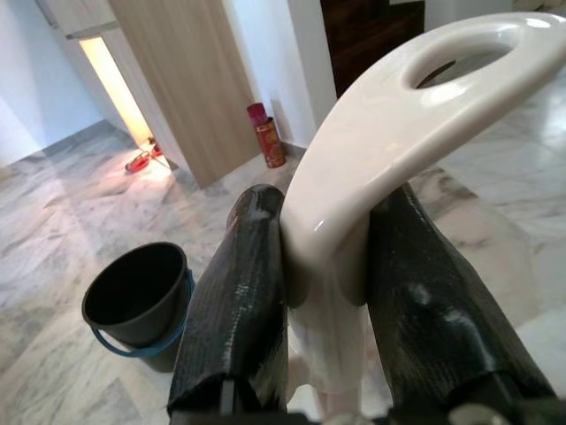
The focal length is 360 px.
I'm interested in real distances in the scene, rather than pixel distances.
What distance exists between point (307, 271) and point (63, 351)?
1361mm

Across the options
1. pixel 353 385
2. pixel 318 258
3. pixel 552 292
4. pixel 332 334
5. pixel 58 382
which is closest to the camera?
pixel 318 258

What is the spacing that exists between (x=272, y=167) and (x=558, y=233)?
3.672 ft

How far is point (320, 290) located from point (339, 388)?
49 millimetres

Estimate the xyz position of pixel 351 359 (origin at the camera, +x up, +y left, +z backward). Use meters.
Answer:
(-0.042, -0.020, -0.100)

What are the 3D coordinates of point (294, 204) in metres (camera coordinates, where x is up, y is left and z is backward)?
(0.001, -0.003, -0.071)

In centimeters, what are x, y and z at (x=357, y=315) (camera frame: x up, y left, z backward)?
(-2.7, -1.9, -8.8)

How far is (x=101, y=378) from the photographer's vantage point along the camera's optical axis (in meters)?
1.019

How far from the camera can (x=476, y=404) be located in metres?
0.074

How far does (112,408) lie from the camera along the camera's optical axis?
940mm

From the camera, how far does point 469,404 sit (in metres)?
0.075

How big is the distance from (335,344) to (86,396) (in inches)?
45.94

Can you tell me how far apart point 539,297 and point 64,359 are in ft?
4.482

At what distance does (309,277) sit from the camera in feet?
0.236

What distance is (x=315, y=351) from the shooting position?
0.095 m

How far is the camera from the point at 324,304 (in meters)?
0.078

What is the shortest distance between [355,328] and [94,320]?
947 millimetres

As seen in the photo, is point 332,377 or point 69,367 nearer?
point 332,377

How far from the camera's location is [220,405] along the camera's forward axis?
7.9 centimetres

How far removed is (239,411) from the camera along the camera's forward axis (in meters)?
0.081

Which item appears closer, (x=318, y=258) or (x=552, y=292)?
(x=318, y=258)

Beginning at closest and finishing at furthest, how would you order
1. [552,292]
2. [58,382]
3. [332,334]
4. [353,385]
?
[332,334], [353,385], [552,292], [58,382]

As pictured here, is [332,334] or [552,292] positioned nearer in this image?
[332,334]
